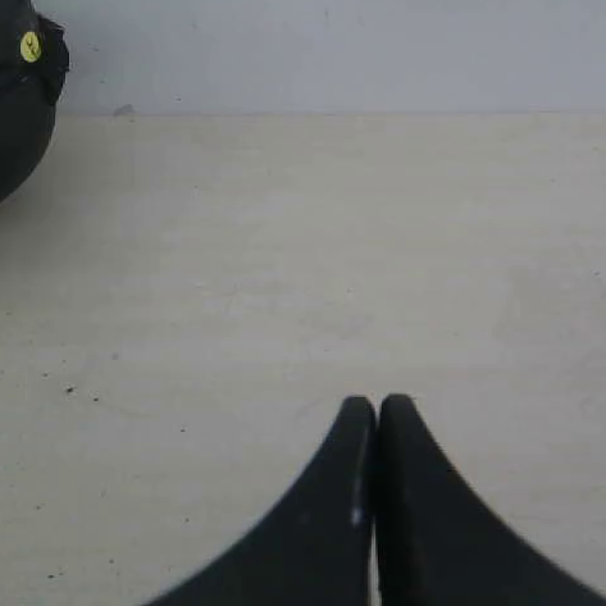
Is the gripper more to the left than the black helmet is? Return JSON.
=> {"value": false}
How much reach is still needed along the approach axis to get level with the black helmet? Give it in metres. Return JSON.
=> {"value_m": 0.342}
For the gripper to line up with the black helmet, what vertical move in the end effector's frame is needed? Give it in metres. Return JSON. Positive means up.
=> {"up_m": 0.057}
